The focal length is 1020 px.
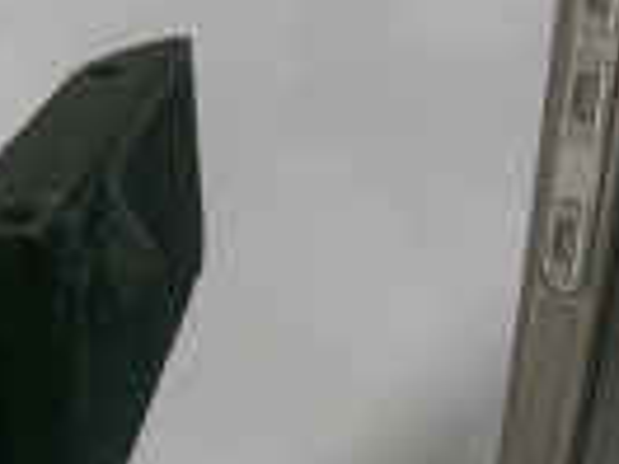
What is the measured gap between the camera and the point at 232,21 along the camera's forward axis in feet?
0.953

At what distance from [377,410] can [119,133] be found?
0.168 metres

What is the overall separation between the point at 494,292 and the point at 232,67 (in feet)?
0.309

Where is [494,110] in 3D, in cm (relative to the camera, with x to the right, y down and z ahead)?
(5.6, -3.7, 30.2)

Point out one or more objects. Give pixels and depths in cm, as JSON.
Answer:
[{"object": "case", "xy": [616, 119], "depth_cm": 10.3}]

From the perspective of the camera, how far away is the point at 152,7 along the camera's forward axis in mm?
285

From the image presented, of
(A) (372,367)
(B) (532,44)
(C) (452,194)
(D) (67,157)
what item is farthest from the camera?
(B) (532,44)

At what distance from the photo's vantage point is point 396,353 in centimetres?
25.3

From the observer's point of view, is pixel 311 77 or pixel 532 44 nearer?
pixel 311 77

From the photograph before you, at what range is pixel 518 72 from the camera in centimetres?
31.3

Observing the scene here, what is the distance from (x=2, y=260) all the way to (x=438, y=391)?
0.188 m

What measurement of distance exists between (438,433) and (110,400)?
17.0 cm

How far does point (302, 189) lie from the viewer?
269 millimetres

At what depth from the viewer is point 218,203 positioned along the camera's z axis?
0.260m

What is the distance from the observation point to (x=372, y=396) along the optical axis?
24.6 cm

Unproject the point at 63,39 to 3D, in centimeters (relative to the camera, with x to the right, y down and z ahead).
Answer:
(-6.4, -5.1, 27.1)

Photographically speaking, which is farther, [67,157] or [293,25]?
[293,25]

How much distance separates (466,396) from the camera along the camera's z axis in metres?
0.253
